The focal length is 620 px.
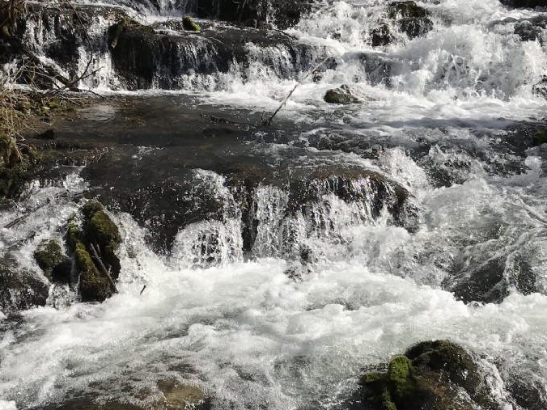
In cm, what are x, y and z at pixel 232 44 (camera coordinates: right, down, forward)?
(-85, -334, 1275)

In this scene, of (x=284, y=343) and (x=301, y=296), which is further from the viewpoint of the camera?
(x=301, y=296)

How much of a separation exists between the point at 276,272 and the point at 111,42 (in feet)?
24.3

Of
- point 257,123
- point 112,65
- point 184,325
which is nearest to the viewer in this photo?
point 184,325

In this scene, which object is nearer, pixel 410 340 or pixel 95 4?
pixel 410 340

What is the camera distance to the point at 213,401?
169 inches

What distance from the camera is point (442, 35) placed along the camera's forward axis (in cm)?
1351

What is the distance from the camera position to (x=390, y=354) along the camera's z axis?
486cm

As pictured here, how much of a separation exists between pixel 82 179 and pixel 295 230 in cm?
257

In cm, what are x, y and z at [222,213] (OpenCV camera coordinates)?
(-58, 9, 699)

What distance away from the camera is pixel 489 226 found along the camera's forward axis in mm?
7133

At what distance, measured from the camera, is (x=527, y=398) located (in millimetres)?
4307

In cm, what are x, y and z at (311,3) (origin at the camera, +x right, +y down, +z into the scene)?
(96, -513, 1566)

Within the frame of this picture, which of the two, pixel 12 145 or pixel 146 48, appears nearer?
pixel 12 145

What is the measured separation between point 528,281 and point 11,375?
4.73 m

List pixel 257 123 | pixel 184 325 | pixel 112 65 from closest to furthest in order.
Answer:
pixel 184 325, pixel 257 123, pixel 112 65

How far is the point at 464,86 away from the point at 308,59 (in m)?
3.27

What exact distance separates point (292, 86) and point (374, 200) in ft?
18.0

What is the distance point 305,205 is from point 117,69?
21.0 feet

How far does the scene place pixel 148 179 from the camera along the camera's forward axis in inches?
288

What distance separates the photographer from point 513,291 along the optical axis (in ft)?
19.7

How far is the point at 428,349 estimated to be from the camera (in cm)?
463

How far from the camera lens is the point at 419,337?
5057 mm
